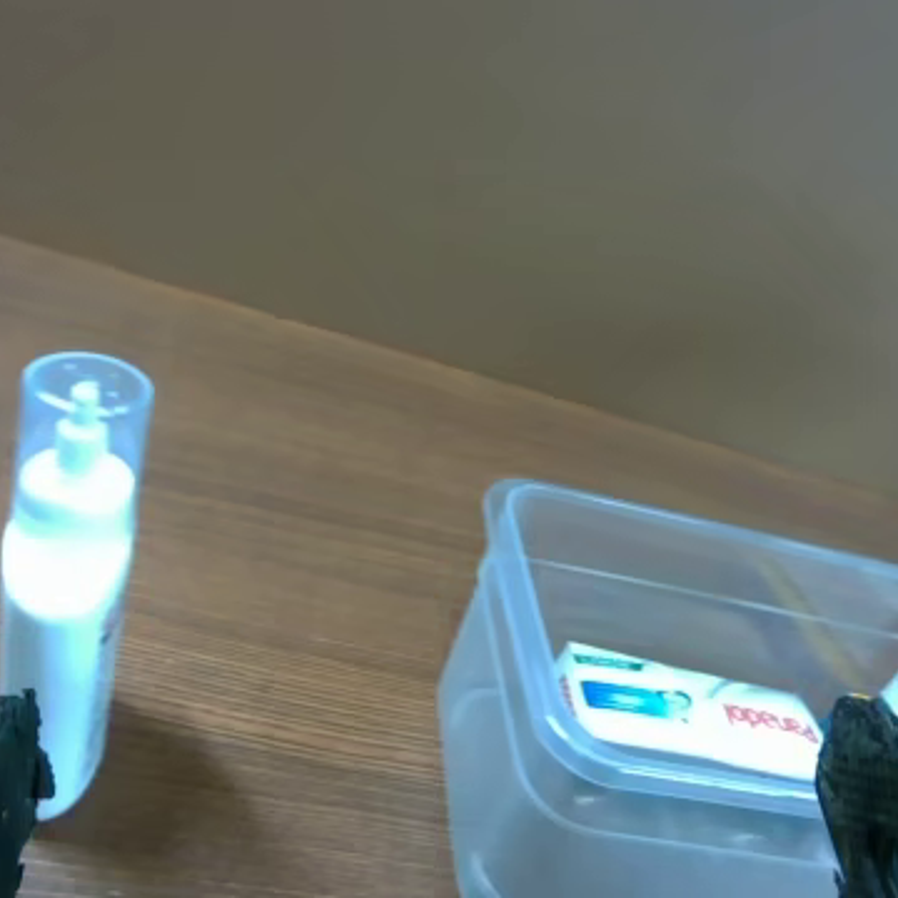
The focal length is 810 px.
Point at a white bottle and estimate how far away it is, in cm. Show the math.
Location: (88, 390)
Endpoints: (3, 578), (124, 593)
Apparent span = √((124 − 3)² + (593 − 578)²) = 122 px
Real span ≈ 2.9 cm
Depth = focal length × real span / apparent span = 810 × 2.9 / 122 = 19.3 cm
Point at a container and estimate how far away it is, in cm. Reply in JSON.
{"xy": [597, 819], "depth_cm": 21.1}
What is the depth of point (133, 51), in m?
0.50
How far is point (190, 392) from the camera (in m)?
0.47
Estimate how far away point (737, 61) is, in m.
0.51
